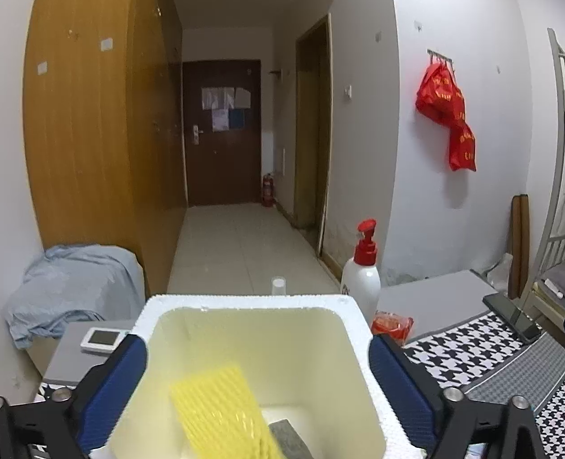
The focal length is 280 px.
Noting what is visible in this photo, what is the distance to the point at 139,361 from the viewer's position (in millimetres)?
93

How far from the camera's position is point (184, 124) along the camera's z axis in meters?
3.309

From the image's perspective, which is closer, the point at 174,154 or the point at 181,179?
the point at 174,154

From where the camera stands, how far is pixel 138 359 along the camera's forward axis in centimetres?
9.2

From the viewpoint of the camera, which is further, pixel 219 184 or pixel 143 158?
pixel 219 184

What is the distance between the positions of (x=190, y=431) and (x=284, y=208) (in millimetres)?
3226

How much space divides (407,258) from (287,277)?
2.961 feet

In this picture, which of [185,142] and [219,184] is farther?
[219,184]

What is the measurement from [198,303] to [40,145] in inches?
53.81

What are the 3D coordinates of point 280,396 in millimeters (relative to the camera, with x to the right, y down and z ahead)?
(2, 174, 253)

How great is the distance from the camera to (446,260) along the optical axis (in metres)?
1.615

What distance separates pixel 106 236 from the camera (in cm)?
115.3

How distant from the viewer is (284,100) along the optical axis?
9.745ft

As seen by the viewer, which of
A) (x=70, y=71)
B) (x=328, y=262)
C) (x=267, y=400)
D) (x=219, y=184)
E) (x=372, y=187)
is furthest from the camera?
(x=219, y=184)

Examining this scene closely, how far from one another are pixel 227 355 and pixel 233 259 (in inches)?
82.67

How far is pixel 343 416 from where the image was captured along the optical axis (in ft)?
0.551

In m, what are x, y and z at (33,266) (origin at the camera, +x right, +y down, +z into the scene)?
(-1.205, 0.146, 0.931)

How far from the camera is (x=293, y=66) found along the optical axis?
2.550 meters

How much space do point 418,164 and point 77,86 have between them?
1711 mm

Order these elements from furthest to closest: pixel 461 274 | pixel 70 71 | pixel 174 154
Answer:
1. pixel 174 154
2. pixel 70 71
3. pixel 461 274

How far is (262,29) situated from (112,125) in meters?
3.161

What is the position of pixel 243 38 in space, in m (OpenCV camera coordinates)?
(-0.451, -2.627, 3.082)

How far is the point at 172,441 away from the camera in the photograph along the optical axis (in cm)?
17.3
